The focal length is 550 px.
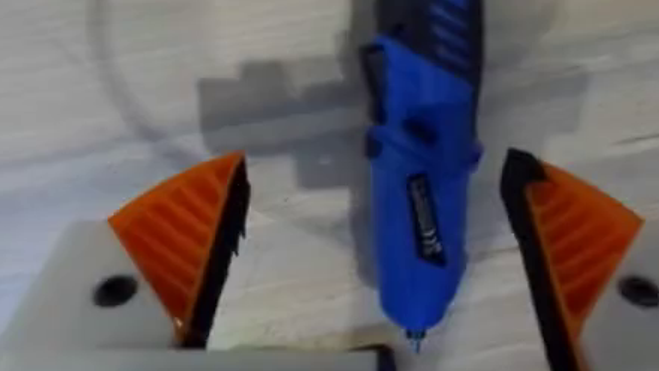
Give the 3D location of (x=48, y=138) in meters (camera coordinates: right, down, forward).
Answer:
(-0.129, -0.022, 0.259)

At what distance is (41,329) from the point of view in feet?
0.465

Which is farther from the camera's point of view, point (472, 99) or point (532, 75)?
point (532, 75)

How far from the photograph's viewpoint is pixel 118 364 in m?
0.129

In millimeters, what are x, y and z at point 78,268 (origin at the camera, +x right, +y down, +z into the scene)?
(-70, 23, 161)

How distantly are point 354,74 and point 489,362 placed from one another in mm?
213

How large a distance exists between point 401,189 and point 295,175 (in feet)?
0.204

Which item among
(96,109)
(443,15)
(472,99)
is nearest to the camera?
(443,15)

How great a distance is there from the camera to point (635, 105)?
10.73 inches

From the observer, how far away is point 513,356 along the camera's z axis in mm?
351

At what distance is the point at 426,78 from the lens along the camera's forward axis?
21.8cm

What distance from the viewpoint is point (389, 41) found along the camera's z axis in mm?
214

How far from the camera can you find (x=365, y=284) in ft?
1.032

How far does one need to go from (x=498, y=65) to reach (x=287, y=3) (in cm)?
10.4

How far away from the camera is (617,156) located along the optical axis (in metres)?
0.287

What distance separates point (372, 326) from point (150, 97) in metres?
0.181

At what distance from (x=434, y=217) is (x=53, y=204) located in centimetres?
18.3

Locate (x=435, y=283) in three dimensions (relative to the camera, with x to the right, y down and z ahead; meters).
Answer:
(0.051, 0.047, 0.263)

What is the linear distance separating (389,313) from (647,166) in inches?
6.44

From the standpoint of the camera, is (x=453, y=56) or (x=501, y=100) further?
(x=501, y=100)

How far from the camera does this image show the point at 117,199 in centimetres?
27.7

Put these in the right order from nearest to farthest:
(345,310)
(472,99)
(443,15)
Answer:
(443,15)
(472,99)
(345,310)

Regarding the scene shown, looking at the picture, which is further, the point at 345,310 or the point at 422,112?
the point at 345,310
